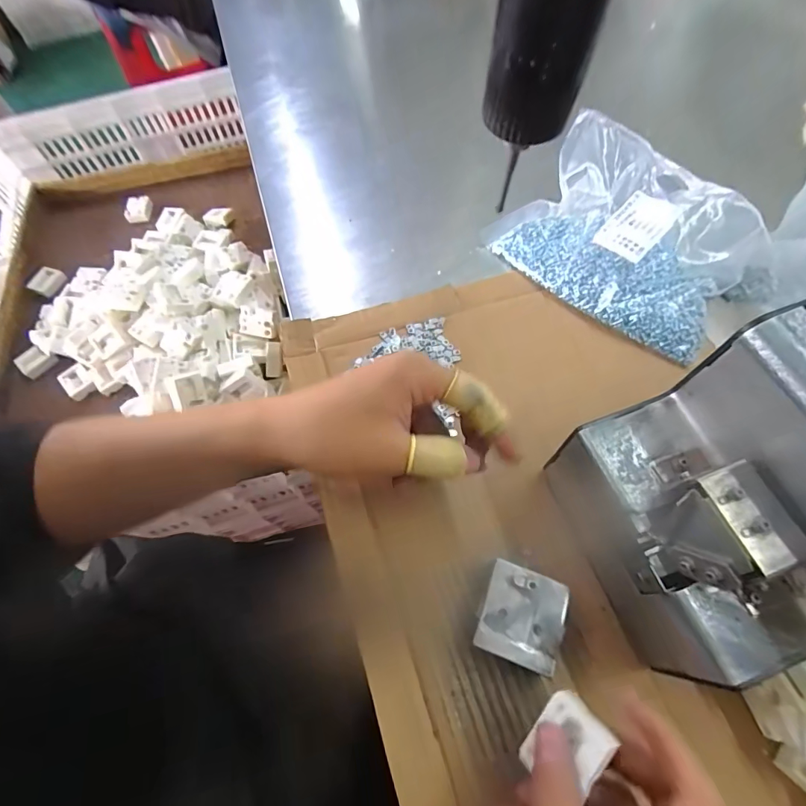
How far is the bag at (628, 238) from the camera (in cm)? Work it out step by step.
Edges: (559, 150), (765, 269)
Physical size ~ 19.3 cm
Size in pixels = sqrt((765 - 559)**2 + (269 - 150)**2) = 238 px
Focal length ~ 430 px
Distance from the camera = focal length * physical size / size in pixels = 430 * 19.3 / 238 = 34.9 cm
